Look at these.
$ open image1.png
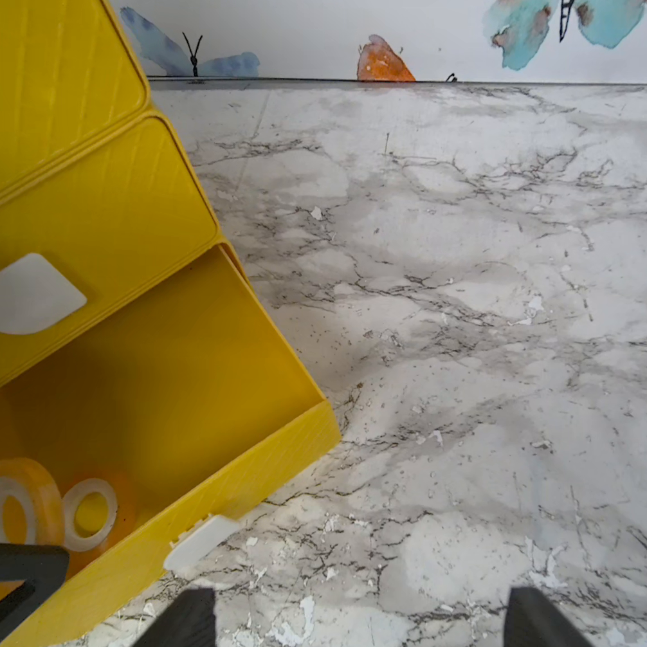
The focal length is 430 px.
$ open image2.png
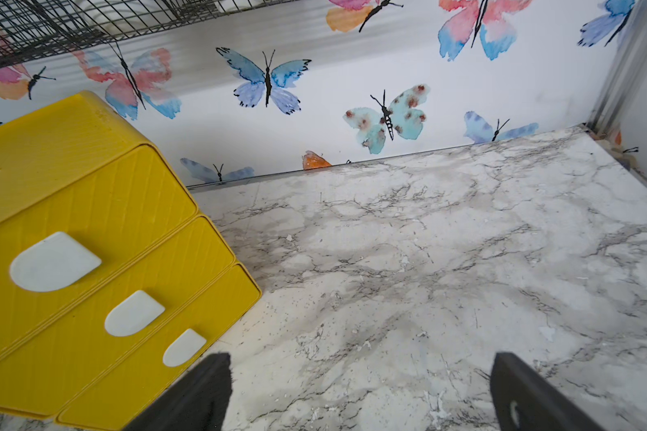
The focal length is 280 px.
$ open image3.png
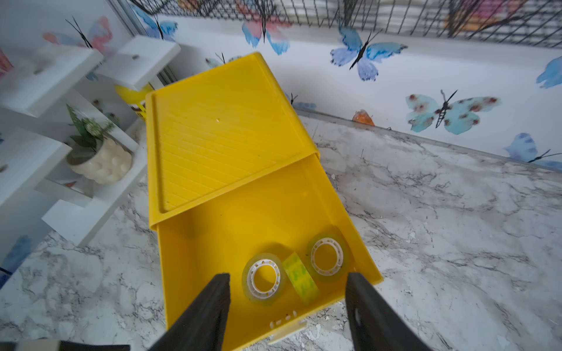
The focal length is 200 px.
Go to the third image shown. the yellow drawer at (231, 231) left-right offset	6.6 centimeters to the left
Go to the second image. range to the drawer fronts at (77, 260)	18.9 centimeters
